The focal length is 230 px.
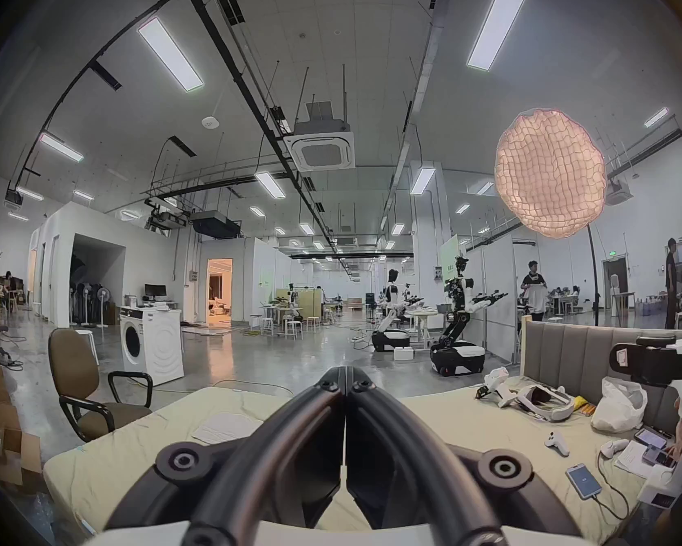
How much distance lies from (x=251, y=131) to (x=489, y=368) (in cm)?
697.6

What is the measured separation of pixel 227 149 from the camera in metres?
5.56

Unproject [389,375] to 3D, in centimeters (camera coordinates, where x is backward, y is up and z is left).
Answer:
(-283.5, -136.2, -63.3)

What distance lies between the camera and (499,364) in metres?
2.57

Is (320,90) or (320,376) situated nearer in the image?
(320,376)

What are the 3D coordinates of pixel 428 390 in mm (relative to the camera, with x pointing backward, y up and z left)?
(-2165, -1267, -926)

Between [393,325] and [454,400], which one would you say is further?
[393,325]

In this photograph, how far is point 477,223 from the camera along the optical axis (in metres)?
8.48

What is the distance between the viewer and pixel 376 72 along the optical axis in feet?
11.00

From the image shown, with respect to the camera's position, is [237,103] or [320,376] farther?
[237,103]

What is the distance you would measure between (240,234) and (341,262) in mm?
3674

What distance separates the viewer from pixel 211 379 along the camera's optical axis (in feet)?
7.85

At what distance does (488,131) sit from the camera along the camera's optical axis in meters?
4.47

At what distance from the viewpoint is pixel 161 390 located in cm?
173.5

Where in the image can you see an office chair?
(81, 382)

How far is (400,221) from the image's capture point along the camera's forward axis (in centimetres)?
779.6

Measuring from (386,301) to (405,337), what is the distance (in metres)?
0.77

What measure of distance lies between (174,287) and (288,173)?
5.44 meters
